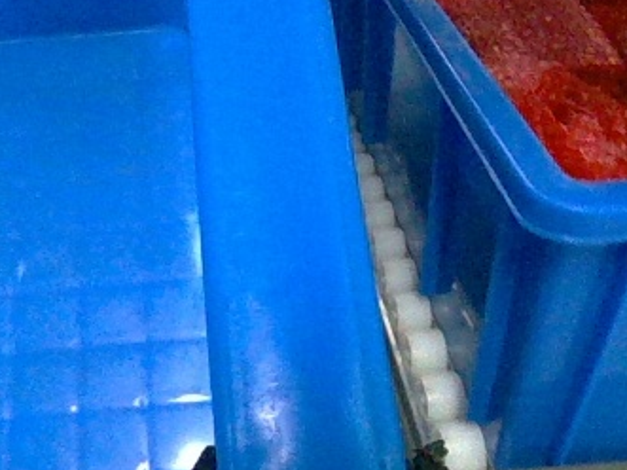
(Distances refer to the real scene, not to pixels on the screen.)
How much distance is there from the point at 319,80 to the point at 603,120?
0.443m

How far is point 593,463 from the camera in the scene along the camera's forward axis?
37.5 centimetres

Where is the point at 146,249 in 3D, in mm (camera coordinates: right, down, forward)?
(-56, 5, 249)

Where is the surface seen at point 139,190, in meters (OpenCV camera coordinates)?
(-0.060, -0.015, 0.258)

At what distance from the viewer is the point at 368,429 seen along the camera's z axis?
7.5 cm

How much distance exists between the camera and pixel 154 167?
26.2 centimetres

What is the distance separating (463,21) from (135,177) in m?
0.397

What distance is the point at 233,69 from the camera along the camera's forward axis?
0.090 meters

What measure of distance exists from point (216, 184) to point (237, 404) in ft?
0.080

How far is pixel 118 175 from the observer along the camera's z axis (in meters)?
0.260

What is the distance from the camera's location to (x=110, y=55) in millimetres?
277

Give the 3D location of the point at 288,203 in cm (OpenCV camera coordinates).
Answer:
(-0.3, -0.3, 8.3)

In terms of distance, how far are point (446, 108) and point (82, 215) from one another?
0.200m

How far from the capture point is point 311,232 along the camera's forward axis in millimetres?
82

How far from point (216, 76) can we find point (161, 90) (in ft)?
0.632

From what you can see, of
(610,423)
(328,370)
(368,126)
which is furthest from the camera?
(368,126)

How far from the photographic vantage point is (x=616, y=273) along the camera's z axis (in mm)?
290

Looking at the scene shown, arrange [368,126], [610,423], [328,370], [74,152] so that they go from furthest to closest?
[368,126] > [610,423] > [74,152] > [328,370]

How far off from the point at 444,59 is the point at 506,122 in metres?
0.065

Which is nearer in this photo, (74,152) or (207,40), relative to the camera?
(207,40)

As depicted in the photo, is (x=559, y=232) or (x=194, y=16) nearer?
(x=194, y=16)

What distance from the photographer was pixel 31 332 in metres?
0.233

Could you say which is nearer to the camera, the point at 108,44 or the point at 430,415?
the point at 108,44
